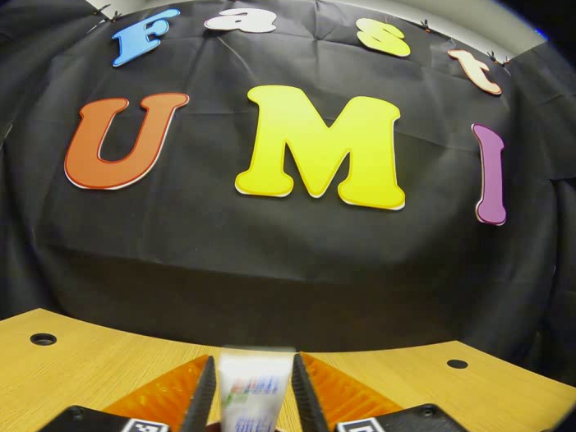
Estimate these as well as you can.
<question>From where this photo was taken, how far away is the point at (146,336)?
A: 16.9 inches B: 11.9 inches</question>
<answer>A</answer>
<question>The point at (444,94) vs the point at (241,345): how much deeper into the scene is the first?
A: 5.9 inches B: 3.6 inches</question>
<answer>A</answer>
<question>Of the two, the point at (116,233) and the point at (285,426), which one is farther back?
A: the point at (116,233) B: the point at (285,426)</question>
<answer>A</answer>
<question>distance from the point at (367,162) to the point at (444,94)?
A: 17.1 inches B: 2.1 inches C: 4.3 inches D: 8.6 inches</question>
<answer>A</answer>
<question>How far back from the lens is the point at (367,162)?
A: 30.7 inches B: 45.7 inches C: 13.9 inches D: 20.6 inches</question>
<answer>D</answer>
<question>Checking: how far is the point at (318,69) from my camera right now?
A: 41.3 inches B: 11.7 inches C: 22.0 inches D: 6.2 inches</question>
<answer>C</answer>
